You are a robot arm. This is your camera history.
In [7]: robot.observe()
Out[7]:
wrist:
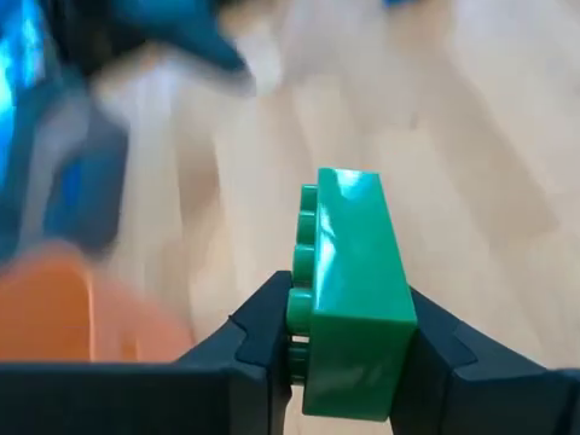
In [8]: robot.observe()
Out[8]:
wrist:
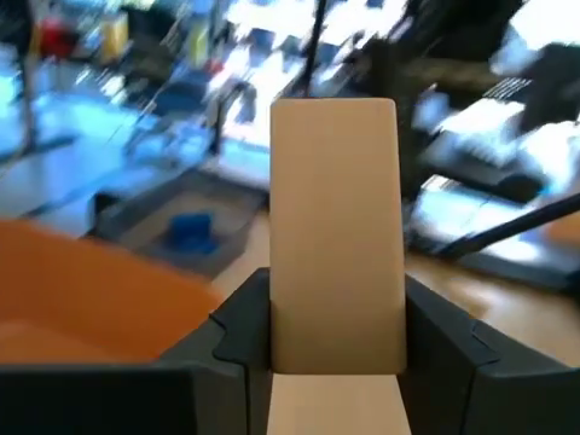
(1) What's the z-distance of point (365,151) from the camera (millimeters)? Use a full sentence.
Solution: The camera is separated from point (365,151) by 90 mm.
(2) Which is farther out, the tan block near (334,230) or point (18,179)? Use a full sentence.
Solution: Depth comparison of the tan block near (334,230) and point (18,179): the farther is point (18,179).
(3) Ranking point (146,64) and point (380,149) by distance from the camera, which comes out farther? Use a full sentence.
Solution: As for point (146,64) and point (380,149), the farther away is point (146,64).
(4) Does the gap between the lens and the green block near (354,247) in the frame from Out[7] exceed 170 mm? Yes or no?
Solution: no
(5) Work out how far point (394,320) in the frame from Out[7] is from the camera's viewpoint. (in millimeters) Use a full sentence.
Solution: The distance between the lens and point (394,320) in the frame from Out[7] is 69 mm.
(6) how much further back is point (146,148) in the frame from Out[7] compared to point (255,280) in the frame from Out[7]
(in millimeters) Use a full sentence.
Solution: The distance from the camera to point (146,148) in the frame from Out[7] exceeds that to point (255,280) in the frame from Out[7] by 145 mm.
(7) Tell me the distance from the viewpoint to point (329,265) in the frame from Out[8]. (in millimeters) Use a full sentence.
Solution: Point (329,265) in the frame from Out[8] sits 86 mm from the camera.
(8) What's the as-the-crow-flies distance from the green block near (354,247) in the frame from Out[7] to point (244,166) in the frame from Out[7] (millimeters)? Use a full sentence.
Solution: A straight line from the green block near (354,247) in the frame from Out[7] to point (244,166) in the frame from Out[7] would be 312 mm long.
